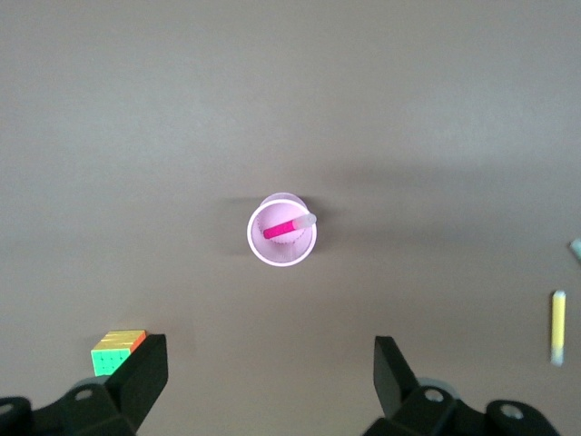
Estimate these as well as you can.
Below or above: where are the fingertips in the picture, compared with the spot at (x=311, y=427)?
The fingertips appear above the spot at (x=311, y=427) in the picture.

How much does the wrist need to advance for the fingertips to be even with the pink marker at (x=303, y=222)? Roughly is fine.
11 in more.

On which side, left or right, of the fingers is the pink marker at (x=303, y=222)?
From what I can see, right.

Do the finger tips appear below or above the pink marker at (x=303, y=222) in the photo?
In the photo, the finger tips are below the pink marker at (x=303, y=222).

